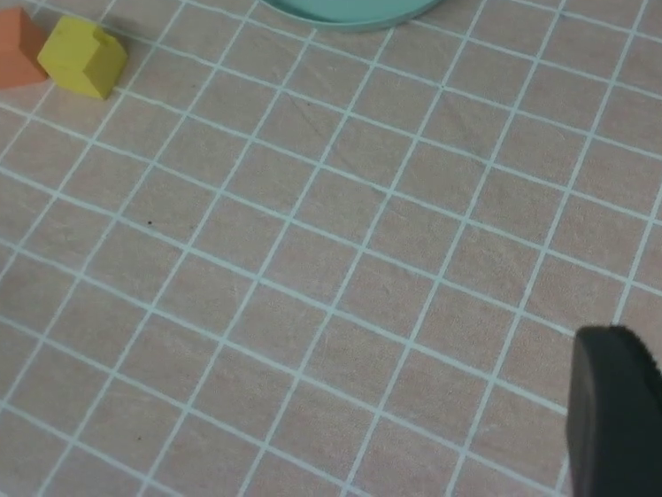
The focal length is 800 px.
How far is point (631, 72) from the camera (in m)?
0.50
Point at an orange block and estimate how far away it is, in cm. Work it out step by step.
Position in the image: (6, 37)
Edge pixels: (0, 9), (14, 87)
Span in pixels = sqrt((14 - 0)^2 + (87 - 9)^2) = 79 px
Physical span ≈ 5.1 cm
Depth = focal length * physical span / span in pixels = 800 * 5.1 / 79 = 51.6 cm
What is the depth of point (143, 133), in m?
0.52
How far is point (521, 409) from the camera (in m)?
0.42
